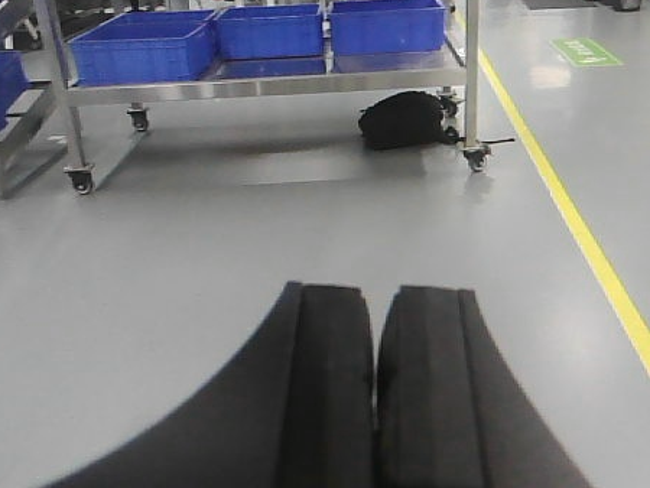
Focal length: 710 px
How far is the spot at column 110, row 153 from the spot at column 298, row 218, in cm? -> Around 105.9 cm.
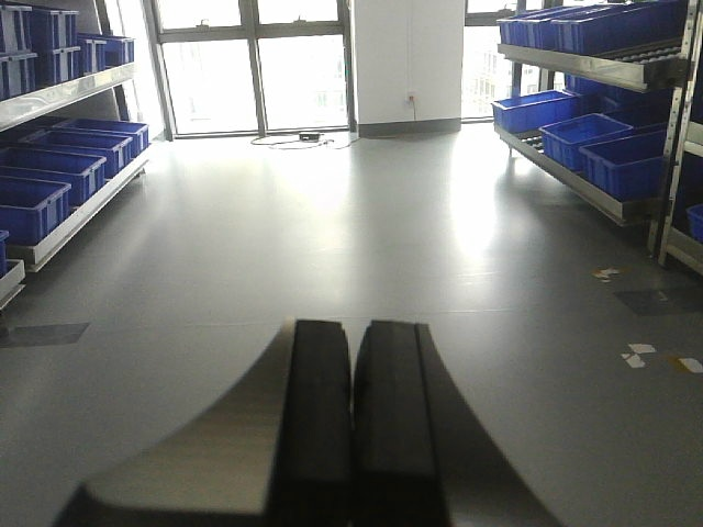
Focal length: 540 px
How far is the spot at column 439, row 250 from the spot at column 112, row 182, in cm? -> Around 183.0 cm.
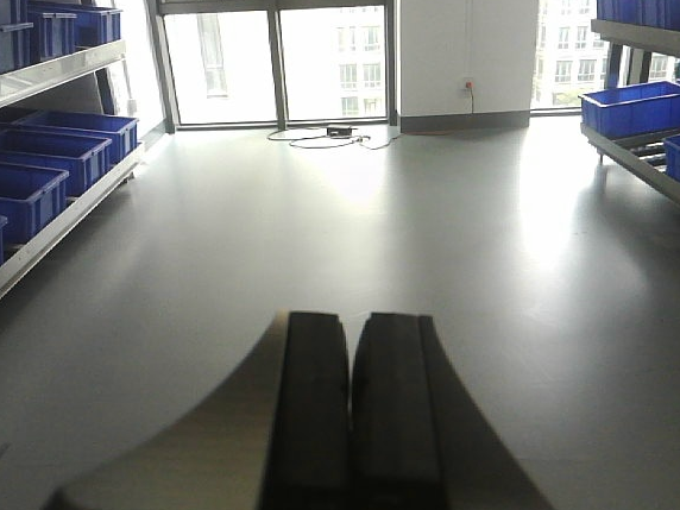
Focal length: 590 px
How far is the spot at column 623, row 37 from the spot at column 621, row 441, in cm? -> Around 209.6 cm.
